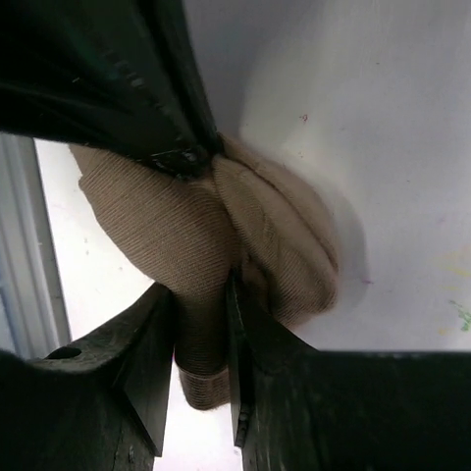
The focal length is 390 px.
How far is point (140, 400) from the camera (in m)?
0.083
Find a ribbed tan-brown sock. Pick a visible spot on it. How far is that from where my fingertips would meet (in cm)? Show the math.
Where the fingertips would meet: pixel (201, 281), depth ≈ 14.9 cm
Ribbed tan-brown sock: pixel (249, 218), depth ≈ 12.4 cm
Forward = object depth - fingertip depth = 12.4 - 14.9 = -2.5 cm
Right of the fingertips ≈ 1.6 cm
Down from the fingertips ≈ -2.3 cm
Straight-line distance = √(forward² + right² + down²) = √((-2.5)² + 1.6² + (-2.3)²) = 3.8 cm
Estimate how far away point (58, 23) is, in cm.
6.5
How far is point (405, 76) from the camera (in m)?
0.103
